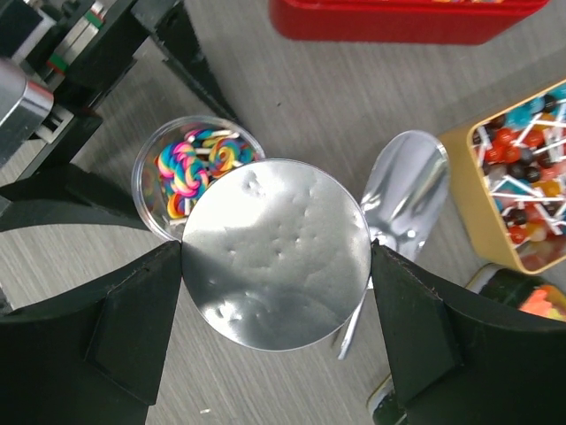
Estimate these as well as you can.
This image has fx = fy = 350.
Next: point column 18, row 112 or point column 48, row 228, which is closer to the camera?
Point column 18, row 112
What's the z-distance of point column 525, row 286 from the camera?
~239 mm
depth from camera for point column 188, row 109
~259 mm
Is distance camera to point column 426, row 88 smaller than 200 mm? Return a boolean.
False
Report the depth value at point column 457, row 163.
~250 mm
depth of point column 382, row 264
~134 mm
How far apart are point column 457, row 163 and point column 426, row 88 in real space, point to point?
~67 mm
